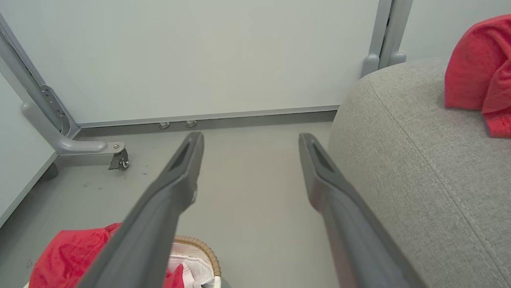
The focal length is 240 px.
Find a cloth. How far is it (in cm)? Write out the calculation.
Pixel: (499, 79)
Edges: (499, 16), (499, 136)
Size in pixels = 136 - 16 = 120 px
Actual size: about 11.1 cm
Depth = focal length * actual size / size in pixels = 240 * 11.1 / 120 = 22.2 cm
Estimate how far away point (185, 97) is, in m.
0.744
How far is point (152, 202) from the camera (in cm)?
7.3
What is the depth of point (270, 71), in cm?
68.0
